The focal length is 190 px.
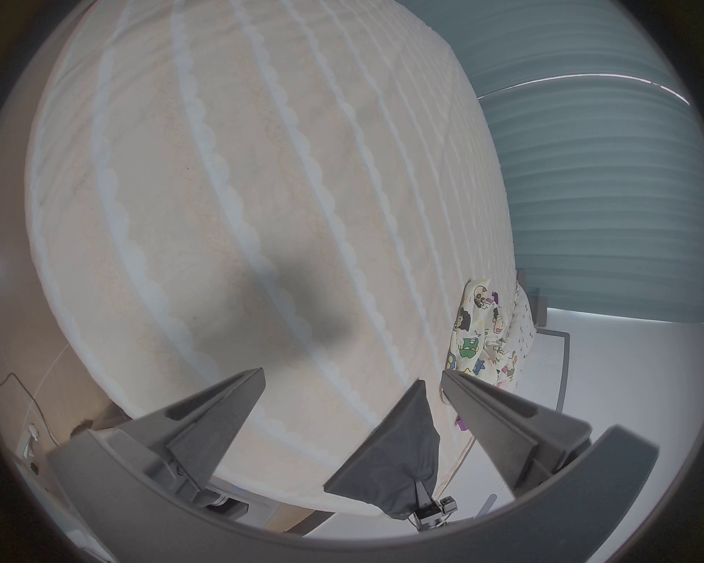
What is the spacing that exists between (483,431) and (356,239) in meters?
0.174

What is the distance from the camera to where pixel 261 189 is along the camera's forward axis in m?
0.128

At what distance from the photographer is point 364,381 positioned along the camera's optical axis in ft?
0.679

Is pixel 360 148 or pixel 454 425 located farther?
pixel 454 425

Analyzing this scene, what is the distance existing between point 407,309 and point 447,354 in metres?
0.193

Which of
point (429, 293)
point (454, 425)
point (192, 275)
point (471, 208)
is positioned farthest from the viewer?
point (454, 425)

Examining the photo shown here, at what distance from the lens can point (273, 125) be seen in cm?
12.5

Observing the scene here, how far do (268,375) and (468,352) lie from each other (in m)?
0.370

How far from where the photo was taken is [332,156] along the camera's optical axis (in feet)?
0.534

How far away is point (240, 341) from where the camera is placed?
12.5cm

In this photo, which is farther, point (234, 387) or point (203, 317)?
point (203, 317)

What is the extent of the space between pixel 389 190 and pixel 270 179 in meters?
0.139

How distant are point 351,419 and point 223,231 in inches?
9.30

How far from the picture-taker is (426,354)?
0.292 m

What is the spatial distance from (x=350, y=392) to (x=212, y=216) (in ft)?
0.694

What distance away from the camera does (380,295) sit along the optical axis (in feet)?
0.698

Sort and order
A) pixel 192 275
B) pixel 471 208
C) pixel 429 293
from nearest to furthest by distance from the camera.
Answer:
pixel 192 275 → pixel 429 293 → pixel 471 208

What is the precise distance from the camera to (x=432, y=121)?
0.919 ft

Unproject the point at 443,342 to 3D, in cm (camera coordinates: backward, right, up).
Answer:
(-33.0, 17.4, -11.5)

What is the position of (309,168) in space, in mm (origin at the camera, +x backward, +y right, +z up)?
(-150, -37, 99)

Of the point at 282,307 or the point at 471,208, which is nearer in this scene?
the point at 282,307

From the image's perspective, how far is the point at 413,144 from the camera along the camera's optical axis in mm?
242

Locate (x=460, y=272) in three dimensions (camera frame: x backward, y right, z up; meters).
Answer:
(-0.358, 0.222, 0.019)
